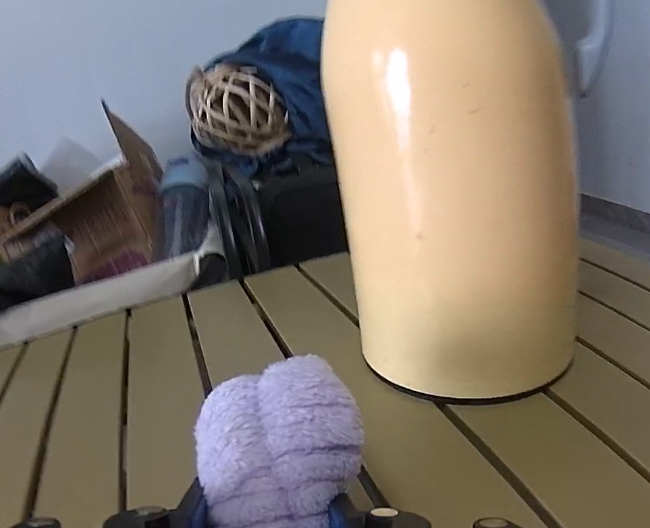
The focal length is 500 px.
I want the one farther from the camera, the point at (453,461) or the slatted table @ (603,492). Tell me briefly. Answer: The point at (453,461) is deeper.
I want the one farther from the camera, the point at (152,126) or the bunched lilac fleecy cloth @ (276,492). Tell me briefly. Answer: The point at (152,126) is deeper.
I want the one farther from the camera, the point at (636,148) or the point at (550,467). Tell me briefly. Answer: The point at (636,148) is deeper.
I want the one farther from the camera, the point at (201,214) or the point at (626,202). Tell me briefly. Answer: The point at (626,202) is deeper.
